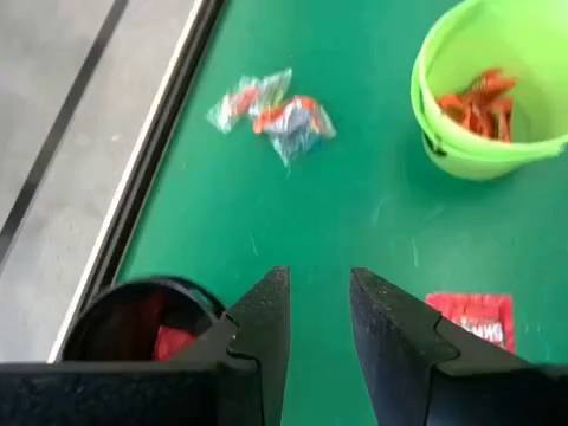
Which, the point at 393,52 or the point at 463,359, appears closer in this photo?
the point at 463,359

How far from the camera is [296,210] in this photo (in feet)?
1.404

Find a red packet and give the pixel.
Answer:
(175,341)

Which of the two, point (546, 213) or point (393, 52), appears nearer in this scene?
point (546, 213)

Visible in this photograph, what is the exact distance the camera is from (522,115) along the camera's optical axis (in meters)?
0.400

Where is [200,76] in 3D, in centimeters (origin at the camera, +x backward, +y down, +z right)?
(-50.3, -17.9, -10.9)

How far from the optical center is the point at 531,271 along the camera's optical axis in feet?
1.191

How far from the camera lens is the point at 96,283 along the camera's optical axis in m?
0.439

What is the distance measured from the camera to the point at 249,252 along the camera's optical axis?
426 mm

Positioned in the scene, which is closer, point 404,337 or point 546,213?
point 404,337

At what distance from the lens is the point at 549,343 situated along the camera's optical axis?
34.4 cm

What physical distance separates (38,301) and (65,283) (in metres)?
0.127

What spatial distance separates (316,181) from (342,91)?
0.116 meters

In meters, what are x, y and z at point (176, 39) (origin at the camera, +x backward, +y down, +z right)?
(-1.612, -0.728, -0.450)

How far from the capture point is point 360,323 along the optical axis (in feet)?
0.310

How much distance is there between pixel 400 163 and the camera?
0.418m

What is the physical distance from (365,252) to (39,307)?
143.4 cm

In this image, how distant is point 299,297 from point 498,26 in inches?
12.60
